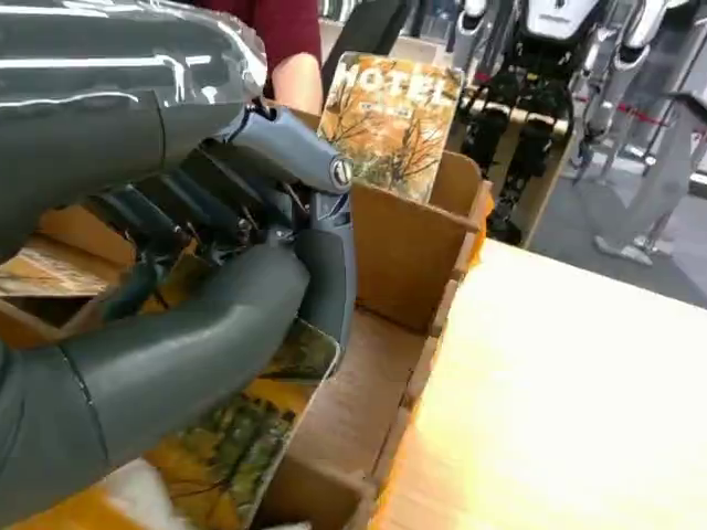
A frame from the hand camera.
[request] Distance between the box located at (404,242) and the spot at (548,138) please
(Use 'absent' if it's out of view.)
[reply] about 1.857m
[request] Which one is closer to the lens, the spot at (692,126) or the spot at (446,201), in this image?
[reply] the spot at (446,201)
